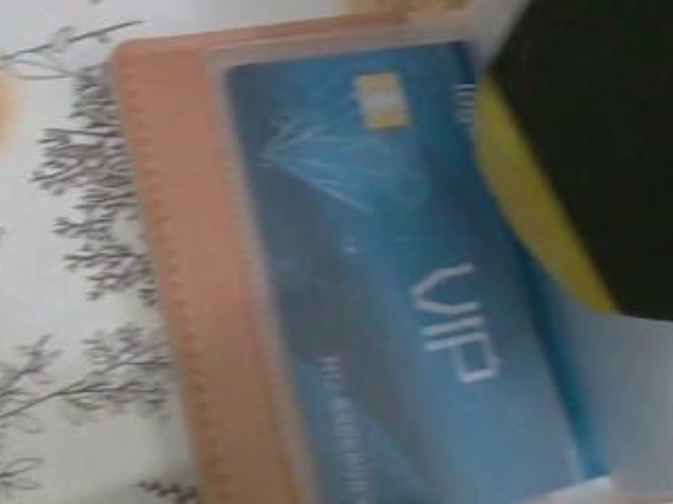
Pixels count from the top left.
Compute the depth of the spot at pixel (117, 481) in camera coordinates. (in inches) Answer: I'd estimate 5.8 in.
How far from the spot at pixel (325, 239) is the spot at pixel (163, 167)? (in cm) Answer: Around 3.1 cm, point to point.
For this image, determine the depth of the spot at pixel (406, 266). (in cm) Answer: Around 14.7 cm.
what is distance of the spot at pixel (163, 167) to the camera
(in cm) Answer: Estimated at 14.6 cm.
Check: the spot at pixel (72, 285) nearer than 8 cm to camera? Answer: no
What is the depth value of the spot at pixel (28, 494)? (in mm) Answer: It's 146 mm away.
